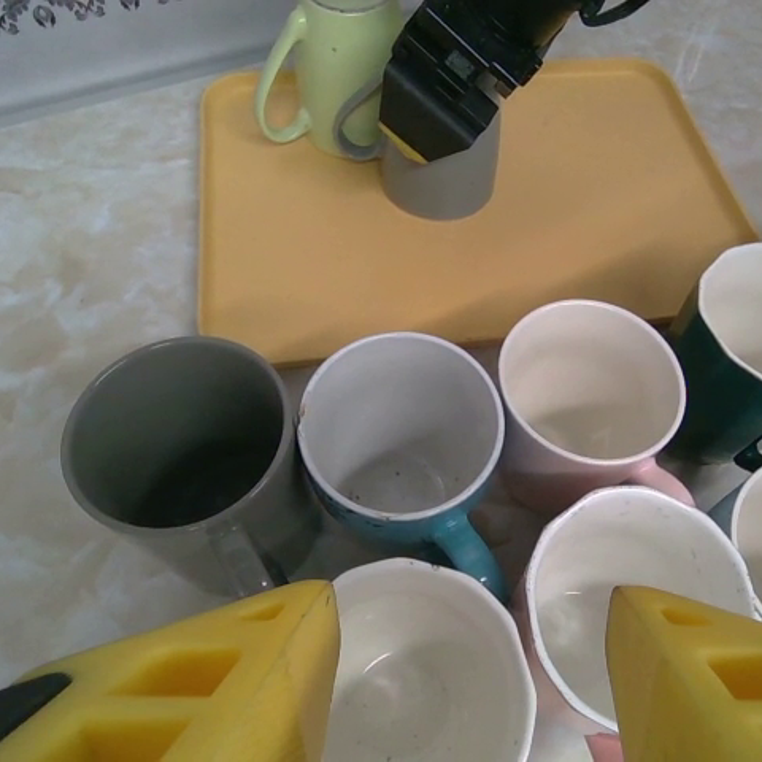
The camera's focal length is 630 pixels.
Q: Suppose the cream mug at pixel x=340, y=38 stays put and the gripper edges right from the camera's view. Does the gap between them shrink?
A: no
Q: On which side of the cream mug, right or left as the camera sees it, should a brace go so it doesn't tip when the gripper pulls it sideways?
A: right
